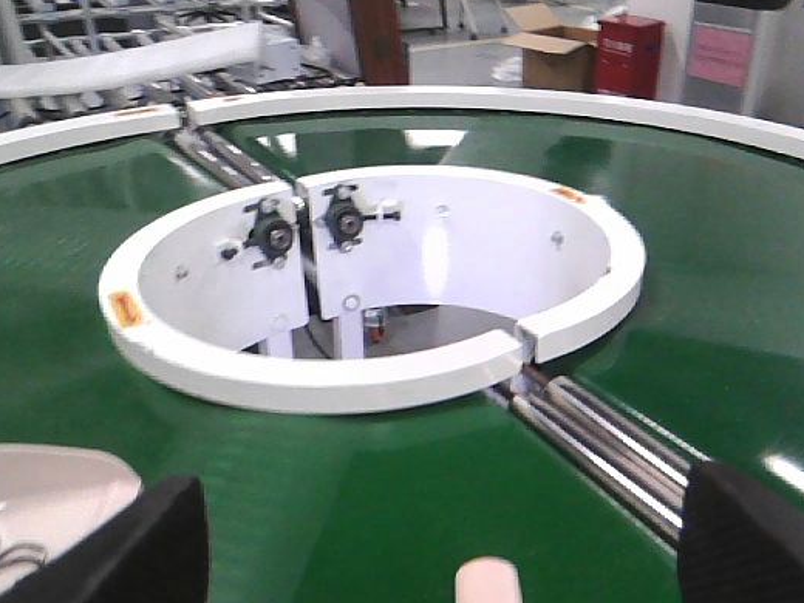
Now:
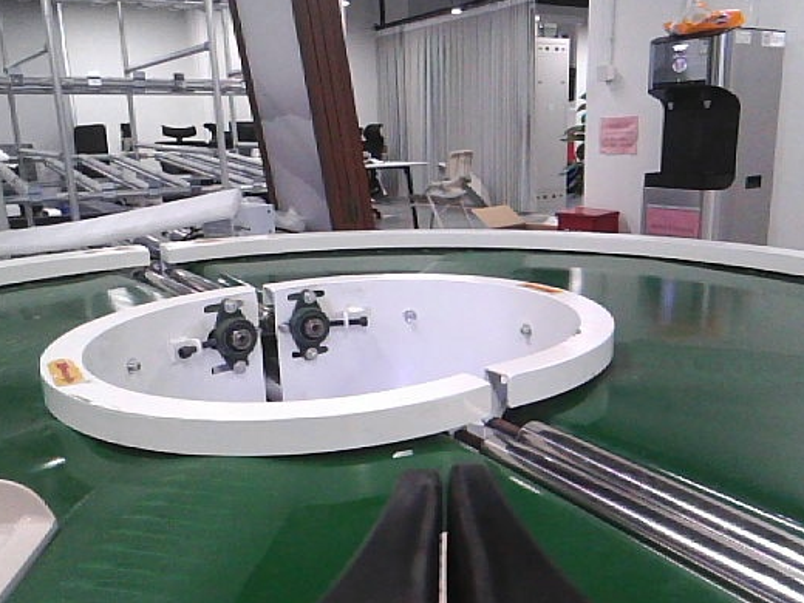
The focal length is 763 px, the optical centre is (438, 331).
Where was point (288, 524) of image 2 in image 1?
[341, 496]
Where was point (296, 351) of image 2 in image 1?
[332, 244]
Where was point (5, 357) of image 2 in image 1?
[61, 263]
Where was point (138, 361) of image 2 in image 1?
[185, 267]
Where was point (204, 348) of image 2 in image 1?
[245, 248]
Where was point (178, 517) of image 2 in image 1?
[246, 482]
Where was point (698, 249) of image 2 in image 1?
[735, 128]
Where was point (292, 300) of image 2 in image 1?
[327, 195]
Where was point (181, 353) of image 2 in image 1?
[224, 254]
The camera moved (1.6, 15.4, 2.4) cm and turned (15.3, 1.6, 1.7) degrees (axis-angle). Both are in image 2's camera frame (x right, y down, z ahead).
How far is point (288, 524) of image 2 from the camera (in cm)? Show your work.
In image 1: (341, 496)
Lens distortion: small
Without the rotation = (341, 496) rotated by (-15.3, -1.6, -1.7) degrees = (317, 733)
Parallax in y = 733 - 524 = 209 px
Pixels from centre = 733 - 331 = 402 px
Depth = (focal length * move down - pixels from centre * move ahead) / parallax = (763 * 15.4 - 402 * 2.4) / 209 = (11750.2 - 964.8) / 209 = 10785.4 / 209 = 51.6 cm
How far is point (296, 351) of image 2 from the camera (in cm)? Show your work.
In image 1: (332, 244)
Lens distortion: small
Without the rotation = (332, 244) rotated by (-15.3, -1.6, -1.7) degrees = (310, 453)
Parallax in y = 453 - 351 = 102 px
Pixels from centre = 453 - 331 = 122 px
Depth = (focal length * move down - pixels from centre * move ahead) / parallax = (763 * 15.4 - 122 * 2.4) / 102 = (11750.2 - 292.8) / 102 = 11457.4 / 102 = 112.3 cm
